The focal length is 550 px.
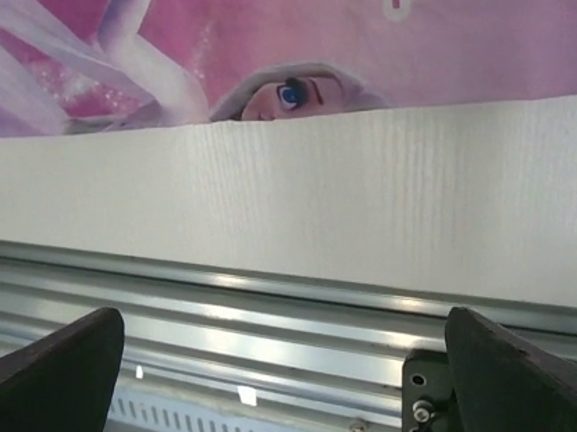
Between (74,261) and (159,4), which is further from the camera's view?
(74,261)

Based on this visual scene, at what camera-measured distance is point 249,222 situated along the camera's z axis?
13.16 inches

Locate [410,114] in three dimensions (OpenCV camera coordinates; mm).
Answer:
(61, -50, 272)

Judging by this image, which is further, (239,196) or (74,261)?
(74,261)

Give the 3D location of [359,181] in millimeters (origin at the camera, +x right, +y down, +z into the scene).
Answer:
(38, -19, 296)

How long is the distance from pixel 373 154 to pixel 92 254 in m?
0.23

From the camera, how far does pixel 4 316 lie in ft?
1.53

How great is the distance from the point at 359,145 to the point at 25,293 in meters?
0.31

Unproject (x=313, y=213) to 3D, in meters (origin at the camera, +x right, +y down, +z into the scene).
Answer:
(0.014, -0.001, 0.315)

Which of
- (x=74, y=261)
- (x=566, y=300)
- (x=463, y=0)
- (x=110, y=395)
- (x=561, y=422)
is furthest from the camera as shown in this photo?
(x=74, y=261)

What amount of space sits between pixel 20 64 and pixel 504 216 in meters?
0.31

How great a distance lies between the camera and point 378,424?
1.134 feet

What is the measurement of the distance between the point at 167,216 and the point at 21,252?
154 millimetres

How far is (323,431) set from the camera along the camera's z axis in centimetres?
36.1

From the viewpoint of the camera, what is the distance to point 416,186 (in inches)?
11.21

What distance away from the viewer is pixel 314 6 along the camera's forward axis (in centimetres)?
27.1

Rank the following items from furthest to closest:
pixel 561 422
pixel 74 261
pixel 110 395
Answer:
pixel 74 261 > pixel 110 395 > pixel 561 422

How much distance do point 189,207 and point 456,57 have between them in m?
0.18

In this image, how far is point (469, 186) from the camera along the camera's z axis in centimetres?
27.4

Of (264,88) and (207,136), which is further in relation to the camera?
(207,136)

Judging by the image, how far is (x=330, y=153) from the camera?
29.7 cm

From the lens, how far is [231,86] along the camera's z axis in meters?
0.30

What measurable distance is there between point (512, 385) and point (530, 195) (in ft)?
0.60
